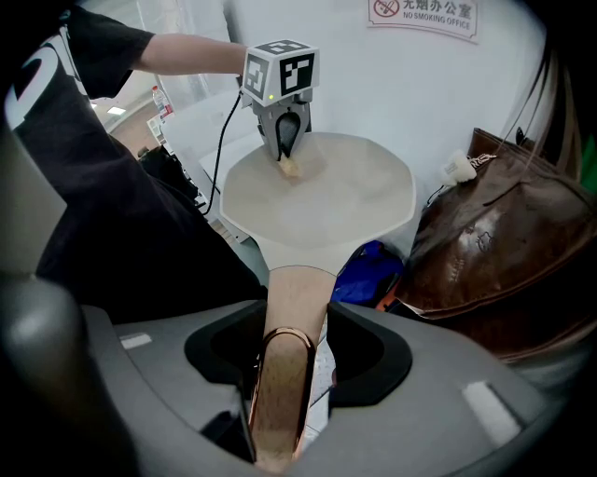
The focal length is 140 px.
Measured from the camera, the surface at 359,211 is 24 centimetres away.
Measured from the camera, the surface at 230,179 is 22 centimetres away.
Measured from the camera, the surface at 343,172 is 30 centimetres away.
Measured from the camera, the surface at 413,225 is 40 centimetres away.
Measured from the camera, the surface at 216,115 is 47 centimetres away.
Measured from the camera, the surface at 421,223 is 28 centimetres away.
